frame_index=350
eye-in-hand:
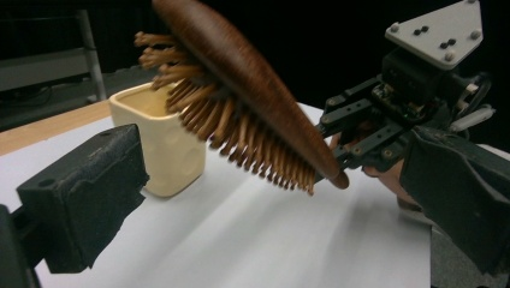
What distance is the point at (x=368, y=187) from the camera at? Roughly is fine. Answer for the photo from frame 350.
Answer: 37 cm from the camera.
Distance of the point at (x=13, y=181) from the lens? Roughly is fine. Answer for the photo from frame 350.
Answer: Roughly 31 cm from the viewpoint.
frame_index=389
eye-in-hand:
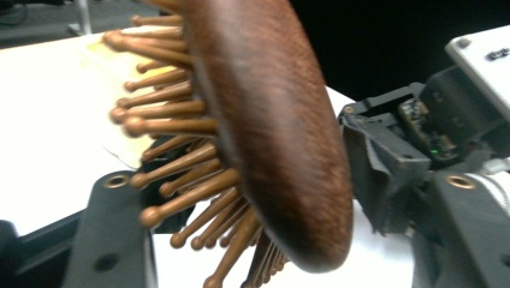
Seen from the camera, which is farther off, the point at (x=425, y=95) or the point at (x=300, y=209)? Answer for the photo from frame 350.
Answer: The point at (x=300, y=209) lies farther out.
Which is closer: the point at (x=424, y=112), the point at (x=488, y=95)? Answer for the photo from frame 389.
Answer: The point at (x=488, y=95) is closest.
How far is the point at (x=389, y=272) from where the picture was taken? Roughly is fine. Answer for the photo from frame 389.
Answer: That's 26 cm.
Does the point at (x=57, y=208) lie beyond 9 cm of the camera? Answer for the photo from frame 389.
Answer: yes
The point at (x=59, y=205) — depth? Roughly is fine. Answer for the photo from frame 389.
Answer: The camera is 22 cm from the point at (x=59, y=205).
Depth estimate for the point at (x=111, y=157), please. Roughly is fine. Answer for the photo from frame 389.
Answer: The point at (x=111, y=157) sits about 27 cm away.
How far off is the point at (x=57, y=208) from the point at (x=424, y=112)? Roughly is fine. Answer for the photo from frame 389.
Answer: 30 cm or so.
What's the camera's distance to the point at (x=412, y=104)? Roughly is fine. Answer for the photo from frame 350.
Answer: The depth is 21 cm.
